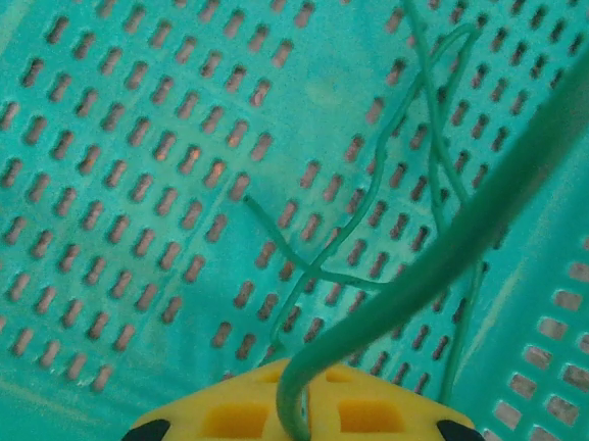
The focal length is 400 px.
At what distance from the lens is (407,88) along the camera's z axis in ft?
0.453

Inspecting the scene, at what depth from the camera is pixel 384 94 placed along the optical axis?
13.7 cm

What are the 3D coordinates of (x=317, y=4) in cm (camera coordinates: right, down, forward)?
(0.8, -7.2, 13.4)

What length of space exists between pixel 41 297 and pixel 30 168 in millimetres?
40

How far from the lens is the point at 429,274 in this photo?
0.037 meters

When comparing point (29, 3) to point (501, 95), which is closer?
point (29, 3)

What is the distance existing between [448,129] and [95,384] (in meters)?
0.146

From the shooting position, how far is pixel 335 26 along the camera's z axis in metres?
0.135

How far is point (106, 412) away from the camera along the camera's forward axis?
12.7 cm

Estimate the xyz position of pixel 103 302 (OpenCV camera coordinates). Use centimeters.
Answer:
(-6.1, 2.6, 12.6)

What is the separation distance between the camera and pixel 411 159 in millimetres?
138

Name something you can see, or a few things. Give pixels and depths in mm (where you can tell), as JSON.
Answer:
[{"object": "perforated basket floor", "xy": [118, 187], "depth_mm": 127}, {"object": "green cable", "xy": [445, 239]}]

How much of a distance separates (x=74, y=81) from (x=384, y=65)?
10.0 centimetres

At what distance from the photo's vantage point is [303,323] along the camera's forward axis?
134 millimetres

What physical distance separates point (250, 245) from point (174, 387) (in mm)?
53

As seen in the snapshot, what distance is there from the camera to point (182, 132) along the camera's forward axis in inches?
5.08
